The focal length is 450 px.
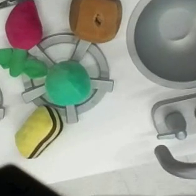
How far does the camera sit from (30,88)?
2.289 ft

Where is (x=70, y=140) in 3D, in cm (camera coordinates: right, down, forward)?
(-4.5, 6.7, 73.3)

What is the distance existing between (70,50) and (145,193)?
2.447 feet

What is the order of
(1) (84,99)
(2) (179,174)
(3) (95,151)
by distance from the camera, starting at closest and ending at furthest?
(2) (179,174)
(1) (84,99)
(3) (95,151)

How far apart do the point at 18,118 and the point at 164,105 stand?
0.738 feet

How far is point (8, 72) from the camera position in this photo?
69.1 centimetres

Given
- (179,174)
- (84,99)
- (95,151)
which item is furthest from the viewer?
(95,151)

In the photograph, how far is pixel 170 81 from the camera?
27.54 inches

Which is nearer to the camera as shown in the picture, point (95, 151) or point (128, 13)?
point (128, 13)

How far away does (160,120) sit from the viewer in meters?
0.71

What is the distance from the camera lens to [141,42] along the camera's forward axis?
685mm

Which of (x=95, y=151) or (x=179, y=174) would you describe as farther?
(x=95, y=151)

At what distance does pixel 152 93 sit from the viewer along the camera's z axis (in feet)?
2.33

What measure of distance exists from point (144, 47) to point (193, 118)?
124 mm

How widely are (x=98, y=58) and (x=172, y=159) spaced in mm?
184

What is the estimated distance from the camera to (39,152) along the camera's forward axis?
737 millimetres

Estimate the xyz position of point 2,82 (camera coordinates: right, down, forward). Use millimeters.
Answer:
(-148, -23, 697)

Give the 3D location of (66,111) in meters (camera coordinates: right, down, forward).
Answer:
(-0.049, 0.021, 0.704)

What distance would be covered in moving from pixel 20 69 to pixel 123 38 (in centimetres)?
15.9

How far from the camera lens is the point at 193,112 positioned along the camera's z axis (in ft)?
2.29

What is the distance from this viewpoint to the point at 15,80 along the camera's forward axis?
2.286ft

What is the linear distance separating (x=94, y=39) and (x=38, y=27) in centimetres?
8.3
